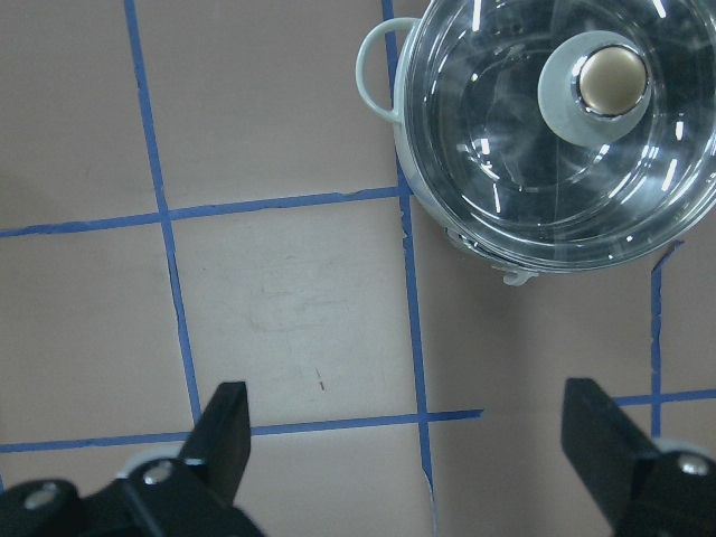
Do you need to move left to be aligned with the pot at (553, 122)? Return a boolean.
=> False
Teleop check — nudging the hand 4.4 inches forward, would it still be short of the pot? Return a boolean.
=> True
